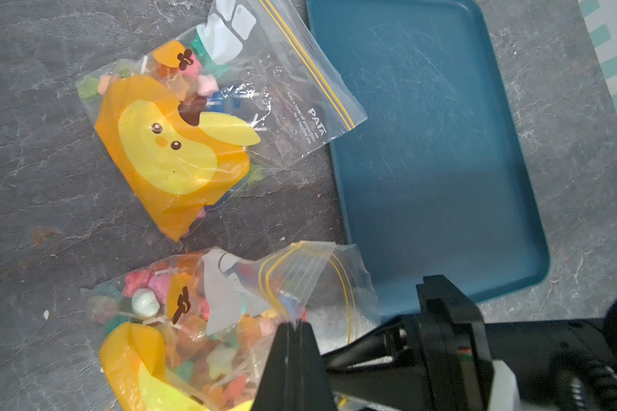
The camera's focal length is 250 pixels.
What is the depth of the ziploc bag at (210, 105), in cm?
21.2
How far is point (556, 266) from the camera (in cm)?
32.7
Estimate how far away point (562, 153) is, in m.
0.368
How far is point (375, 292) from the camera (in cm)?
25.8
